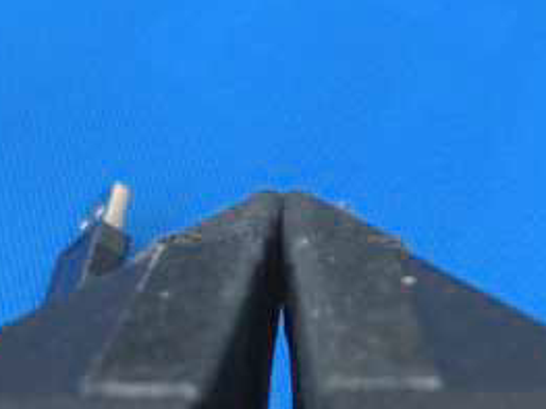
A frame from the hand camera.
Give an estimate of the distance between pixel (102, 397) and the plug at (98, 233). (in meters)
Roughly 0.167 metres.
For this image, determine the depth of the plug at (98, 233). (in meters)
That's 0.258 metres.
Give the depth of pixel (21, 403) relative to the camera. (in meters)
Close to 0.092 metres.
